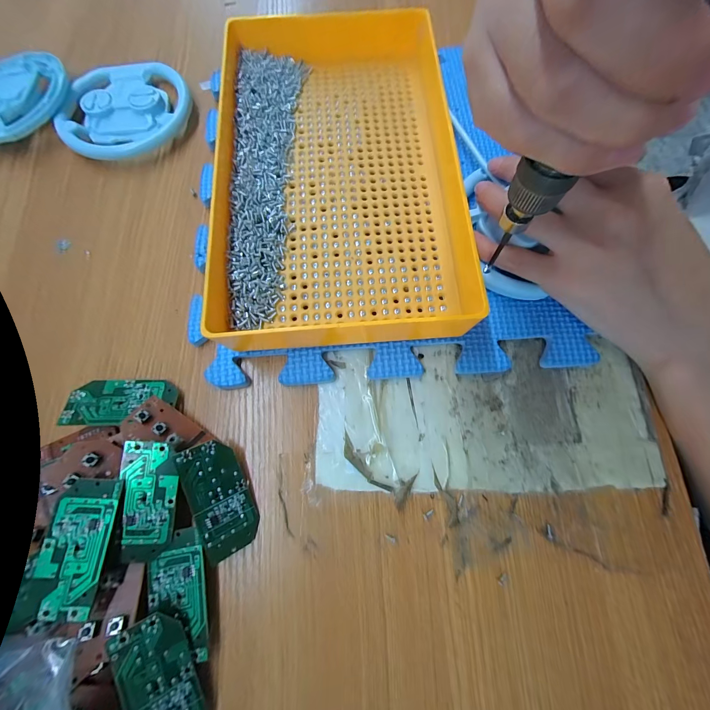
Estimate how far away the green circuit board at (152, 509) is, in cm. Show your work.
Opposite edges: (148, 441), (148, 560)
Physical size ≈ 6.3 cm
Size in the image = 560 - 441 = 119 px
Focal length ≈ 300 px
Depth = focal length * physical size / size in the image = 300 * 6.3 / 119 = 15.9 cm
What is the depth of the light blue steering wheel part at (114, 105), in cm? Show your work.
Opposite edges: (53, 118), (190, 118)
Physical size ≈ 11.2 cm
Size in the image = 190 - 53 = 137 px
Depth = focal length * physical size / size in the image = 300 * 11.2 / 137 = 24.5 cm
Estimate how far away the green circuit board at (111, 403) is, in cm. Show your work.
Opposite edges: (65, 403), (178, 403)
Physical size ≈ 6.8 cm
Size in the image = 178 - 65 = 113 px
Depth = focal length * physical size / size in the image = 300 * 6.8 / 113 = 18.1 cm
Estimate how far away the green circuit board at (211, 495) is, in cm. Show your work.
Opposite edges: (199, 444), (237, 551)
Physical size ≈ 6.3 cm
Size in the image = sqrt((237 - 199)^2 + (551 - 444)^2) = 114 px
Depth = focal length * physical size / size in the image = 300 * 6.3 / 114 = 16.6 cm
